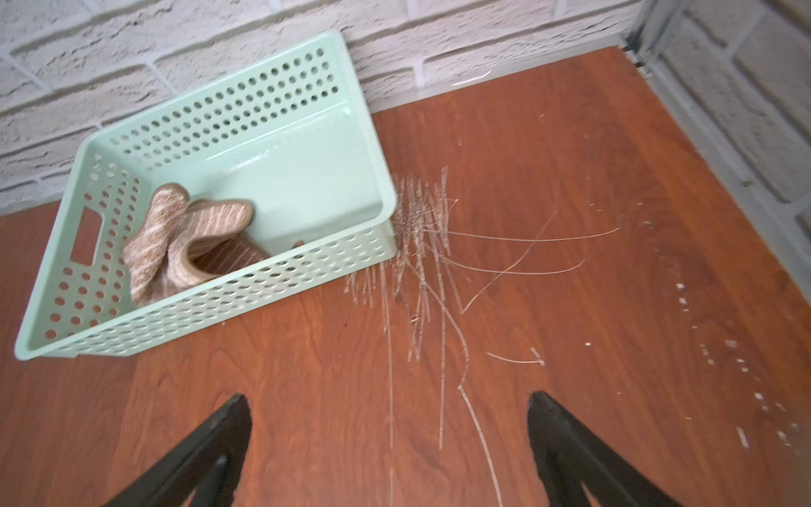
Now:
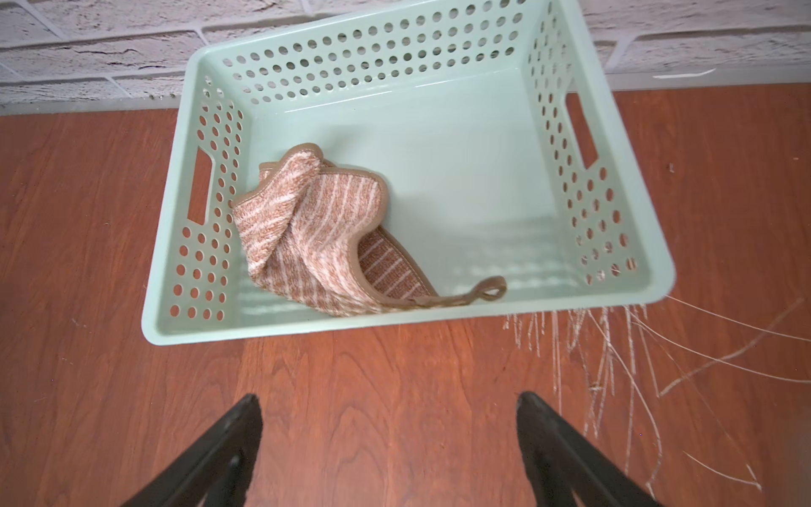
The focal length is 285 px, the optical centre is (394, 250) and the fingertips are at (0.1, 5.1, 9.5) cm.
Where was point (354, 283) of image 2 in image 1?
[184, 270]
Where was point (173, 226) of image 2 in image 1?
[52, 267]
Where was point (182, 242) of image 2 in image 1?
[63, 279]
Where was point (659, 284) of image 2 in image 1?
[388, 208]
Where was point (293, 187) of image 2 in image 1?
[159, 218]
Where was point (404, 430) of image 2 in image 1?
[266, 400]
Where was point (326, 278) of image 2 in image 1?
[172, 276]
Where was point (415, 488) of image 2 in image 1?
[275, 449]
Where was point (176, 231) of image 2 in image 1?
[56, 270]
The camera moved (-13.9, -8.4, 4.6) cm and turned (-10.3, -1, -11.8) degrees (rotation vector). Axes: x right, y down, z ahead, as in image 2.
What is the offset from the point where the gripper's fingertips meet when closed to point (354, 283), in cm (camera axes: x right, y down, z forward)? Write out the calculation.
Match in image 1: (184, 270)
Lens distortion: small
With the camera's turn undone = (184, 270) rotated by (10.3, 1, 11.8) degrees = (194, 176)
Parallax in x = 194 - 354 = -160 px
Pixels from centre = 194 - 394 = -200 px
Depth = (focal length × move right - pixels from centre × move ahead) / parallax = (285 × (-13.9) - (-200) × 4.6) / (-160) = (-3961.5 - (-920)) / (-160) = -3041.5 / (-160) = 19.0 cm
Right of the camera = (x - centre x) × depth / focal length = (354 - 394) × 19.0 / 285 = -2.7 cm
Down from the camera = (y - centre y) × depth / focal length = (283 - 250) × 19.0 / 285 = 2.2 cm
Offset = (right, down, depth) - fingertips = (-2.7, 2.2, 19.0) - (0.1, 5.1, 9.5) = (-2.8, -2.9, 9.5) cm
Between the fingers? no
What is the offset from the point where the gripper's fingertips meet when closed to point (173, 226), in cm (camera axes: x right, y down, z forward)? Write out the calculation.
Match in image 1: (52, 267)
Lens distortion: small
With the camera's turn undone = (52, 267) rotated by (10.3, 1, 11.8) degrees = (64, 145)
Parallax in x = 64 - 173 = -109 px
Pixels from centre = 64 - 394 = -330 px
Depth = (focal length × move right - pixels from centre × move ahead) / parallax = (285 × (-13.9) - (-330) × 4.6) / (-109) = (-3961.5 - (-1518)) / (-109) = -2443.5 / (-109) = 22.4 cm
Right of the camera ≈ -17.4 cm
Down from the camera ≈ -1.7 cm
Offset = (right, down, depth) - fingertips = (-17.4, -1.7, 22.4) - (0.1, 5.1, 9.5) = (-17.5, -6.8, 12.9) cm
Between the fingers? no
